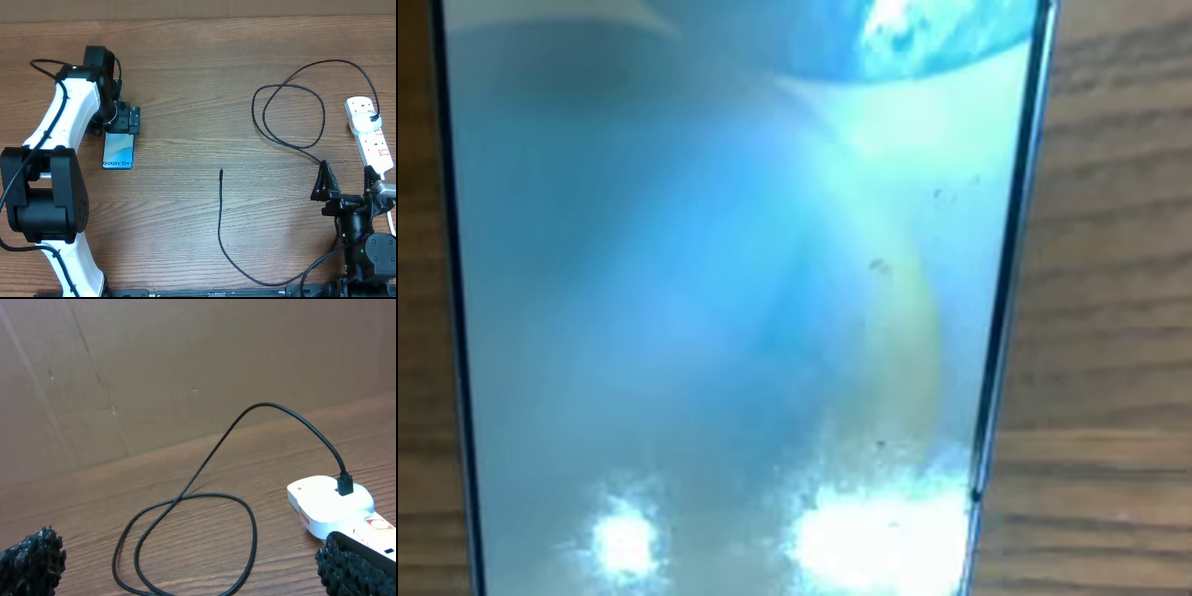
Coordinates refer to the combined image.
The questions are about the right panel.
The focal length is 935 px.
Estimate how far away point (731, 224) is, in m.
0.119
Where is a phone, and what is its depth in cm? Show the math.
Pixel: (726, 293)
Endpoints: (457, 342), (1007, 342)
Apparent size = 1007 - 457 = 550 px
True size ≈ 7.4 cm
Distance from the camera = focal length · true size / apparent size = 935 · 7.4 / 550 = 12.6 cm
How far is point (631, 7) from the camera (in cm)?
11.1
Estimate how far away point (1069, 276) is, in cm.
13.0
